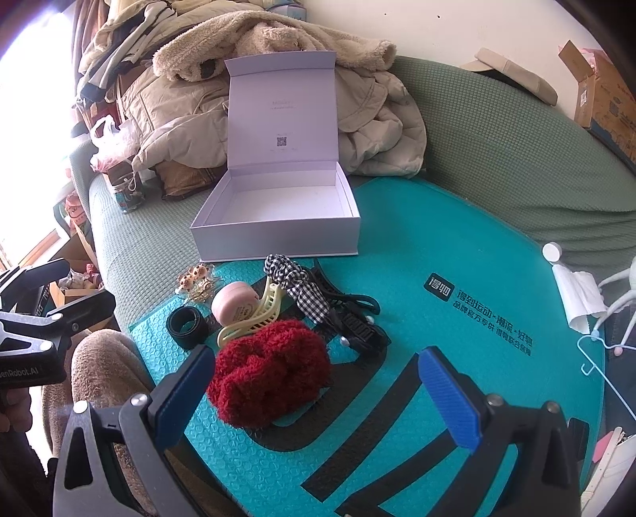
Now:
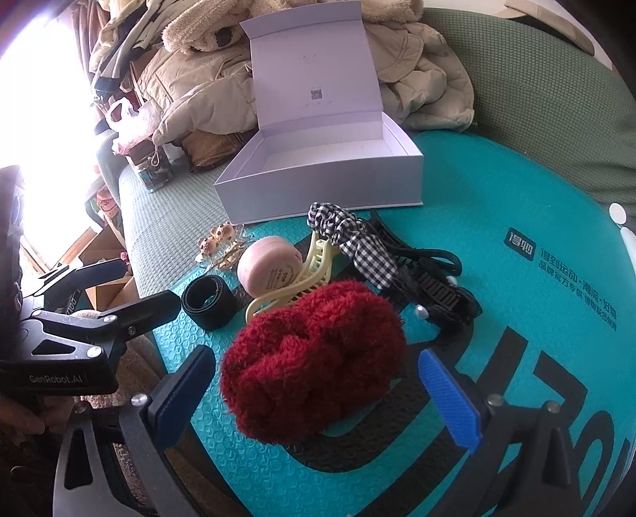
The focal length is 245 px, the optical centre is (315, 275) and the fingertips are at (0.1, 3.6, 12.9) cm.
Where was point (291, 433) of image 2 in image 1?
[255, 420]
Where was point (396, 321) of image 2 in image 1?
[323, 348]
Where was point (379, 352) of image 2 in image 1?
[310, 369]
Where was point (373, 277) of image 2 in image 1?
[311, 315]
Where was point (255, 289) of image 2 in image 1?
[225, 320]
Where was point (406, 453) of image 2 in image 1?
[335, 440]
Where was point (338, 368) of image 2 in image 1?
[284, 378]
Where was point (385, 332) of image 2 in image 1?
[315, 355]
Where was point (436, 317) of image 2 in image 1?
[355, 345]
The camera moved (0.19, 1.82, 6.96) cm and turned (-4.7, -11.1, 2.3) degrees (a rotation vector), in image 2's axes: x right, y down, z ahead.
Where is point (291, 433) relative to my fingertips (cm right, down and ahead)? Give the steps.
Match in image 1: (255, 420)
Lens distortion: too large to triangulate
Depth by eye ≈ 10.5 cm
Right of the camera ≈ -1.2 cm
Down from the camera ≈ 8.0 cm
Offset = (right, down, depth) − fingertips = (-1.2, 8.0, 10.5) − (0.1, 3.6, 12.9) = (-1.3, 4.4, -2.4) cm
Between the fingers? no
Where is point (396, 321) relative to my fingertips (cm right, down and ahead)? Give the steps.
Match in image 1: (323, 348)
Lens distortion: too large to triangulate
Depth by eye ≈ 12.8 cm
Right of the camera ≈ 4.5 cm
Down from the camera ≈ 2.6 cm
Offset = (right, down, depth) − fingertips = (4.5, 2.6, 12.8) − (0.1, 3.6, 12.9) = (4.4, -1.0, -0.1) cm
Between the fingers? maybe
